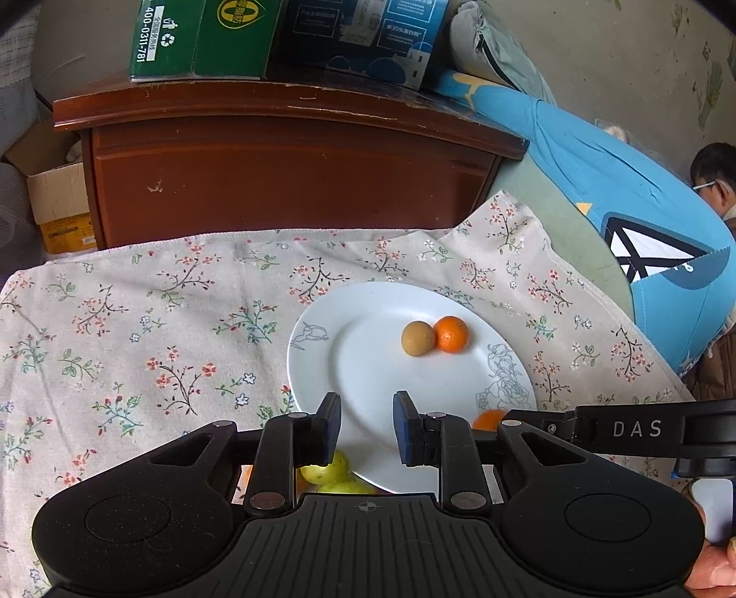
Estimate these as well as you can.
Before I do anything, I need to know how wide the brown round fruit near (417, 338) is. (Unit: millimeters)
28 millimeters
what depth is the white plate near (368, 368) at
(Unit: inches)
10.1 inches
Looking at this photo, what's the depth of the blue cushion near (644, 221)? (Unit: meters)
0.236 meters
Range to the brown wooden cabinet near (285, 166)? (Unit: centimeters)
29.0 centimeters
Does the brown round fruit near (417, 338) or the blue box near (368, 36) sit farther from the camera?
the blue box
